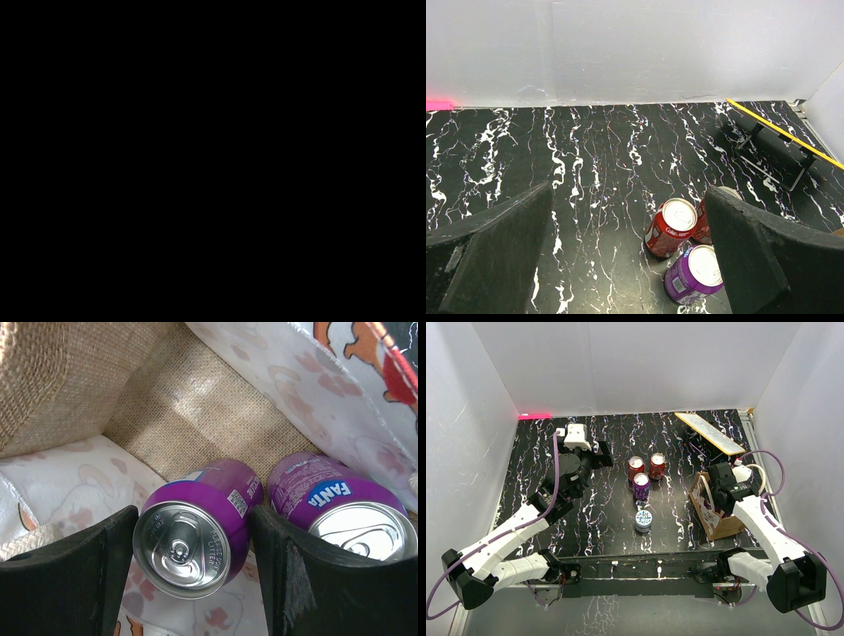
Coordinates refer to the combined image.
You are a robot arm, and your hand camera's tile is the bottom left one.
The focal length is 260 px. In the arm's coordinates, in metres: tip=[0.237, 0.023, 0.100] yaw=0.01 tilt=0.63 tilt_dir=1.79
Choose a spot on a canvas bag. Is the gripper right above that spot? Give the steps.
Canvas bag: pixel (195, 420)
Where the gripper would land: (195, 510)
Error right in the picture ≈ -0.015 m
Error up in the picture ≈ 0.048 m
Picture right, in the arm's axes = (cos(yaw), sin(yaw)) = (cos(0.01), sin(0.01)) = (1.000, 0.010)
Picture up, in the arm's axes = (-sin(yaw), cos(yaw)) = (-0.010, 1.000)
Move = error right × picture right + error up × picture up = -0.015 × (1.000, 0.010) + 0.048 × (-0.010, 1.000) = (-0.015, 0.048) m
Goal = tip + move = (0.237, 0.023) + (-0.015, 0.048) = (0.222, 0.071) m
Length of the move = √((-0.015)² + 0.048²) = 0.050 m
Lined up (within 0.02 m)? 0.050 ≥ 0.02, so no
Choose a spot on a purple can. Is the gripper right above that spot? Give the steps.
Purple can: pixel (195, 531)
Where the gripper would land: (195, 510)
Error right in the picture ≈ 0.006 m
Error up in the picture ≈ 0.003 m
Picture right, in the arm's axes = (cos(yaw), sin(yaw)) = (cos(0.01), sin(0.01)) = (1.000, 0.010)
Picture up, in the arm's axes = (-sin(yaw), cos(yaw)) = (-0.010, 1.000)
Move = error right × picture right + error up × picture up = 0.006 × (1.000, 0.010) + 0.003 × (-0.010, 1.000) = (0.006, 0.003) m
Goal = tip + move = (0.237, 0.023) + (0.006, 0.003) = (0.243, 0.026) m
Length of the move = √(0.006² + 0.003²) = 0.007 m
Lined up (within 0.02 m)? 0.007 < 0.02, so yes
